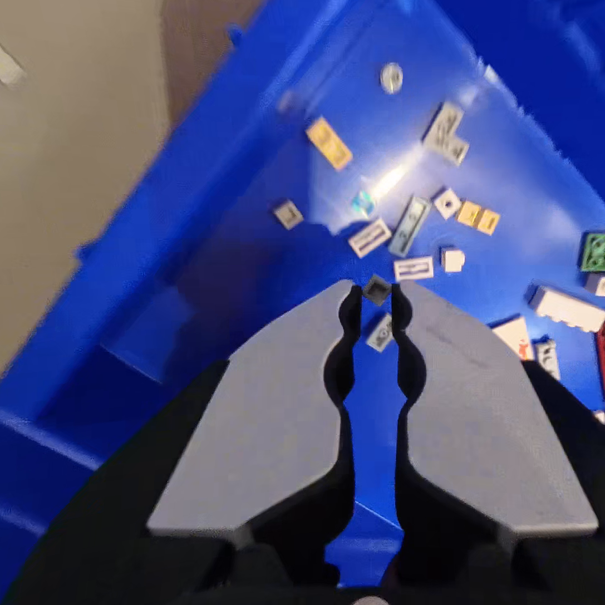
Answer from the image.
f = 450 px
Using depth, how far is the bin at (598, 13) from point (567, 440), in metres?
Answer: 0.100 m
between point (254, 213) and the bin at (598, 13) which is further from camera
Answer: Point (254, 213)
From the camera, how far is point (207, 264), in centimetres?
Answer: 19.0 cm
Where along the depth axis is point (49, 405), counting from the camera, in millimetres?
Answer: 168 mm
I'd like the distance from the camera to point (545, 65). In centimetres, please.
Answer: 12.9 cm
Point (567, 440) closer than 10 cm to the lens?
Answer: Yep
